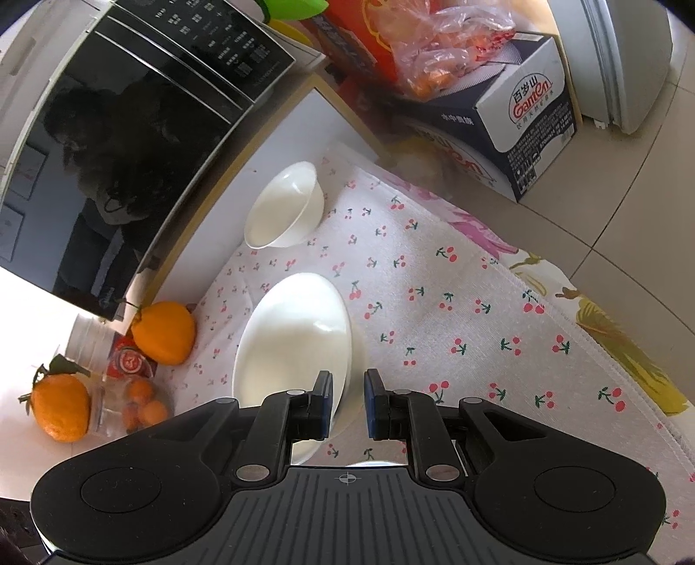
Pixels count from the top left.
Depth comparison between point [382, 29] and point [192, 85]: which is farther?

Point [382, 29]

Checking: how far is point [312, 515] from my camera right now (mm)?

Around 46 millimeters

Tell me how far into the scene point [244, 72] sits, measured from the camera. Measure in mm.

Around 295 millimeters

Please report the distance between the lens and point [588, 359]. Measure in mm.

Around 146 millimeters

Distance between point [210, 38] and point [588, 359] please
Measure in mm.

Around 449 millimeters

